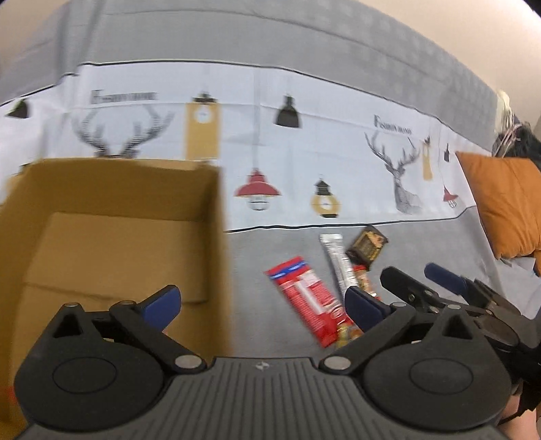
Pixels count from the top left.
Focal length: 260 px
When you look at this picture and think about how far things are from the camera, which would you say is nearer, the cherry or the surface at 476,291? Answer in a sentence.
I don't see a cherry.
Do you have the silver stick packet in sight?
Yep.
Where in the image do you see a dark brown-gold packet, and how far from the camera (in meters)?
368,247, 0.427m
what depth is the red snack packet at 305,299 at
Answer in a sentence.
The camera is separated from the red snack packet at 305,299 by 0.341m.
